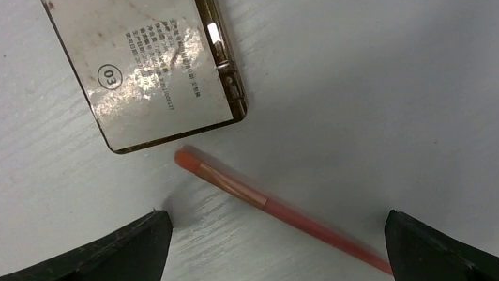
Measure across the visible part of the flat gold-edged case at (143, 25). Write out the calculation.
True span ≈ 5.1 cm
Opposite edges: (67, 53), (216, 0)
Span in the image = √((216 - 67)² + (53 - 0)²) = 158 px
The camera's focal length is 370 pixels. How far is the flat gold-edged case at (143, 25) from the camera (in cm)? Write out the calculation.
Depth = focal length × true span / span in the image = 370 × 5.1 / 158 = 11.9 cm
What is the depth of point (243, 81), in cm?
13.0
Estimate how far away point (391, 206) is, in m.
0.147
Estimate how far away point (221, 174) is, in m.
0.141
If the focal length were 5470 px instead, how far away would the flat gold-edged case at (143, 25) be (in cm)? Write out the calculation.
Depth = focal length × true span / span in the image = 5470 × 5.1 / 158 = 176.6 cm
